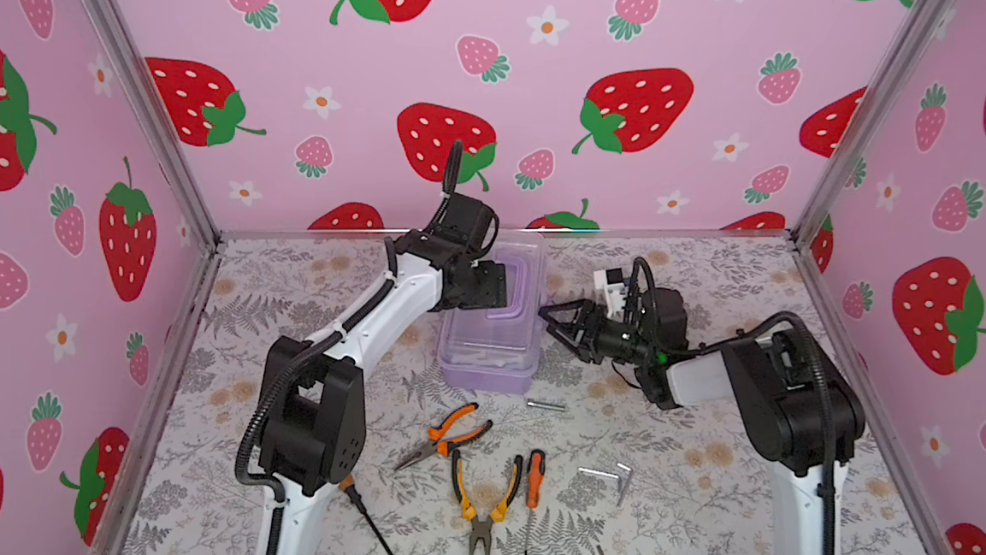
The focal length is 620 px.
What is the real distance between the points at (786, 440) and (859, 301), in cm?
66.0
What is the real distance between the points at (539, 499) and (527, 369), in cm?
19.1
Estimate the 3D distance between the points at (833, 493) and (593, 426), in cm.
40.9
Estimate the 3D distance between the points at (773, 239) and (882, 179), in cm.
23.2
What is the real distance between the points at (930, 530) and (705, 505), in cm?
34.5
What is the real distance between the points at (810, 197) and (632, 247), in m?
0.357
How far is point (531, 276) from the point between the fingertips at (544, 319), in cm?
7.3
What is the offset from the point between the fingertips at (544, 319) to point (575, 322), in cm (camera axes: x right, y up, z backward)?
3.8, -0.2, 7.4
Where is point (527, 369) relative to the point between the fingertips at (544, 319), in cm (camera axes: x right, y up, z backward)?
-3.2, -7.4, 5.5
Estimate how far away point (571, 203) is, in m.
1.223
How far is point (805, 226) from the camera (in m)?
1.244
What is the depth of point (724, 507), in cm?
89.4
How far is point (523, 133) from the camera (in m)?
1.107
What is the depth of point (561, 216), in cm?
125.8
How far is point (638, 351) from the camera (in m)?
0.914
